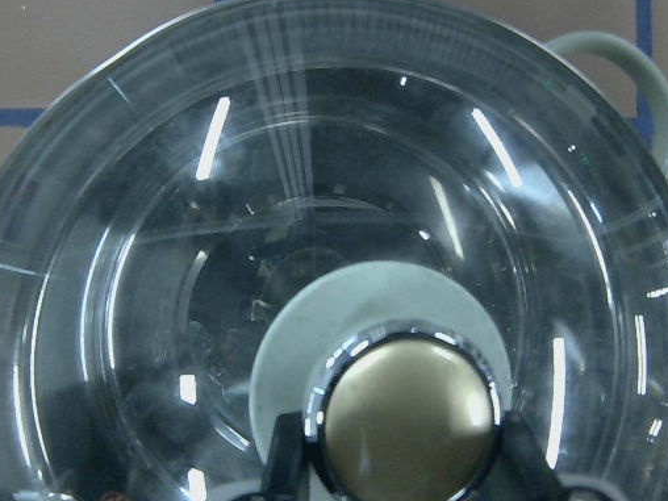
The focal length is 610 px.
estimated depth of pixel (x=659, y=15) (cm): 34.4
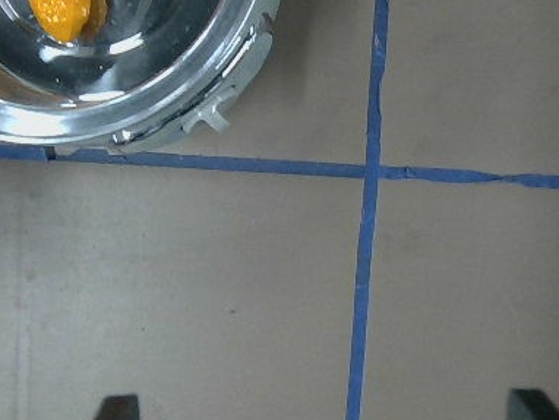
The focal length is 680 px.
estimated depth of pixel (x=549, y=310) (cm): 49.9
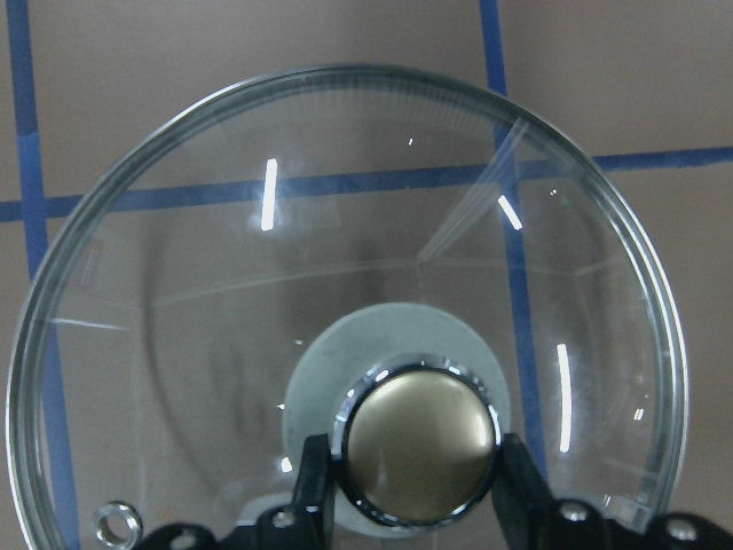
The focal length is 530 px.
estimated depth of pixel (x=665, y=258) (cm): 29.6
